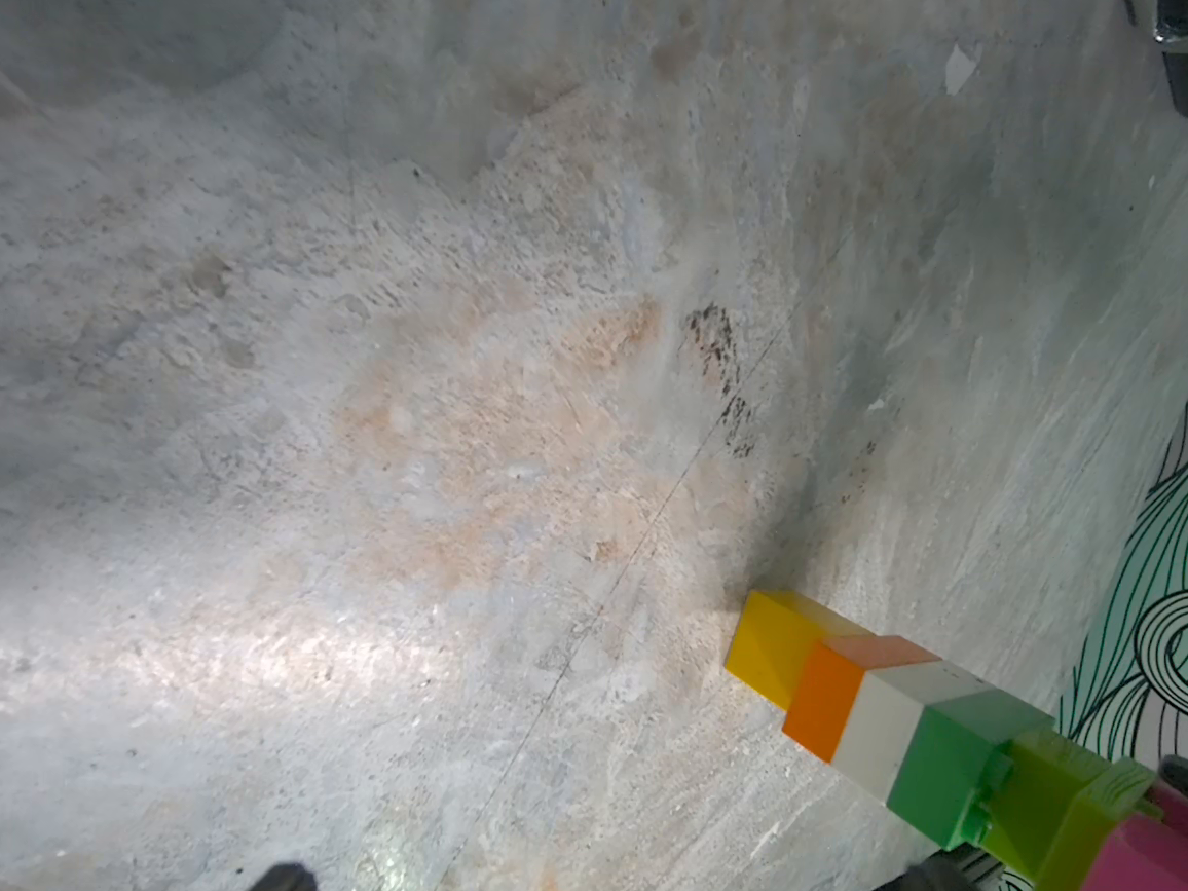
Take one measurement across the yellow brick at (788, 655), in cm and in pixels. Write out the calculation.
True size ~ 3.7 cm
Edge pixels: (767, 697), (815, 603)
Apparent size = sqrt((815 - 767)**2 + (697 - 603)**2) = 106 px
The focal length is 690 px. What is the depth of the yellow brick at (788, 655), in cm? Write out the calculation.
Distance from the camera = focal length * true size / apparent size = 690 * 3.7 / 106 = 24.1 cm
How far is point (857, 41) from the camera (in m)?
0.21
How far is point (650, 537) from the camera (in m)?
0.22
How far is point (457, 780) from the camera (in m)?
0.20
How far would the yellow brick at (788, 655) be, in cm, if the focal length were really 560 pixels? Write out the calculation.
Distance from the camera = focal length * true size / apparent size = 560 * 3.7 / 106 = 19.5 cm
